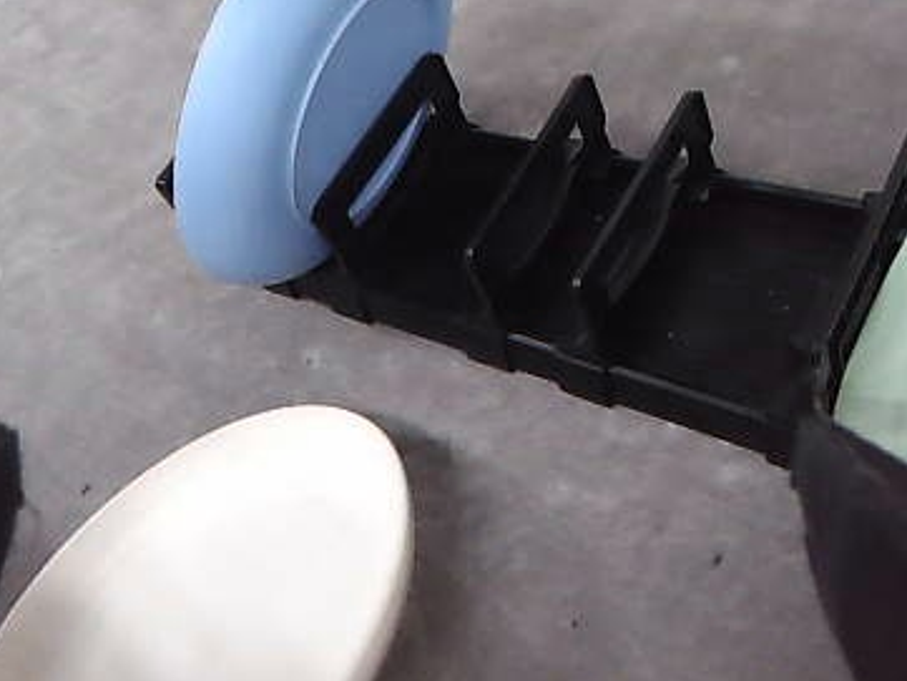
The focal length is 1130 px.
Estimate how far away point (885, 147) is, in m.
0.494
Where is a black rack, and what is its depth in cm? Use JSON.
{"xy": [679, 290], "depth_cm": 47.7}
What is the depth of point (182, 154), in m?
0.435
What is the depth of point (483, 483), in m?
0.462
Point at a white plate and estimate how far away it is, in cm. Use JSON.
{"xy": [194, 647], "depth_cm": 46.1}
